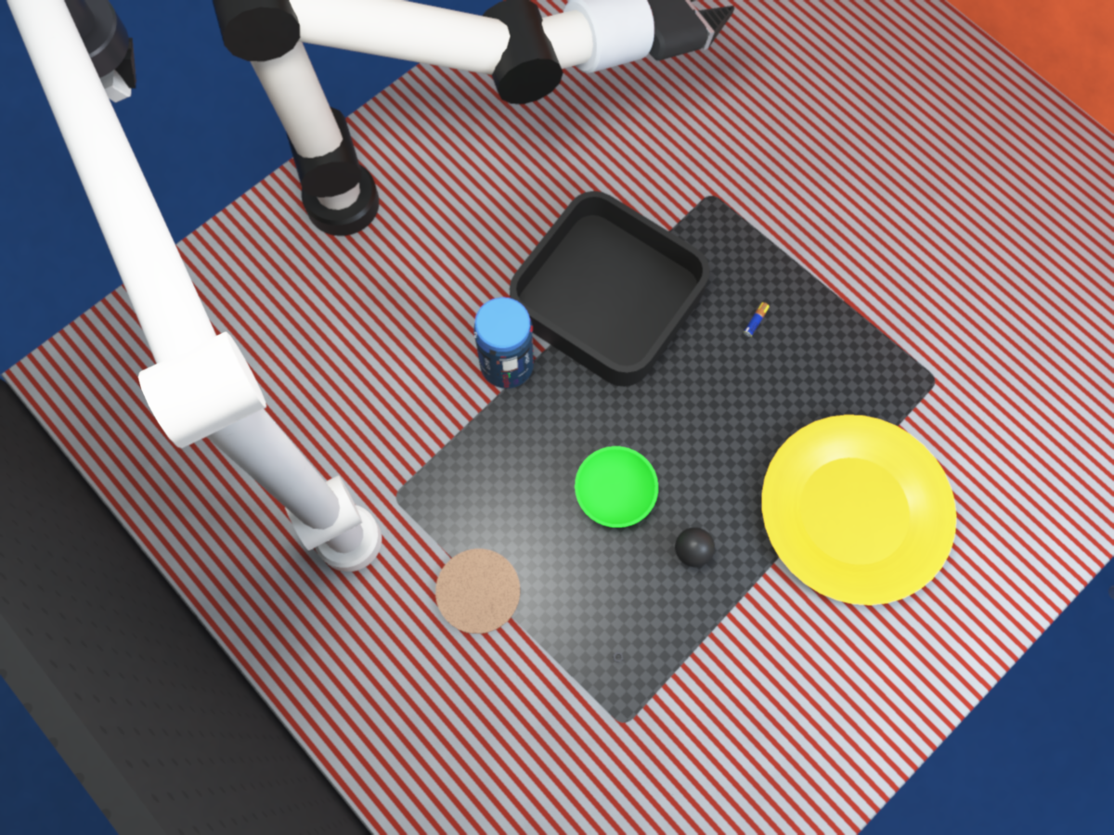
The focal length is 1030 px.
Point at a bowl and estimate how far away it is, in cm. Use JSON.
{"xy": [616, 486], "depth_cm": 114.1}
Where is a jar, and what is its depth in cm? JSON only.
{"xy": [504, 342], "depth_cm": 106.1}
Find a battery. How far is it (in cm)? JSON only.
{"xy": [756, 319], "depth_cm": 119.8}
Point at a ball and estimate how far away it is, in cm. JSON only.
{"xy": [694, 546], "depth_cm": 108.2}
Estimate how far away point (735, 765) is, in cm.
105.6
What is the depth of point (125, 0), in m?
2.33
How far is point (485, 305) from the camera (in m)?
1.07
